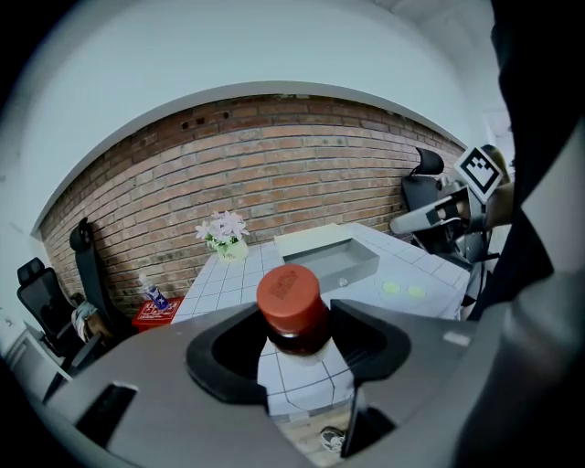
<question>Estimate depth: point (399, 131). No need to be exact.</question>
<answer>68 centimeters</answer>
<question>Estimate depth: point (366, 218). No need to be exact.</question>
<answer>79 centimeters</answer>
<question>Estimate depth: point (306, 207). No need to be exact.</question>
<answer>68 centimeters</answer>
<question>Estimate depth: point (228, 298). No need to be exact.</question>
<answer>33 centimeters</answer>
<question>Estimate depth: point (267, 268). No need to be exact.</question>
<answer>45 centimeters</answer>
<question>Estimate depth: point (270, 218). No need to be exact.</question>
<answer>65 centimeters</answer>
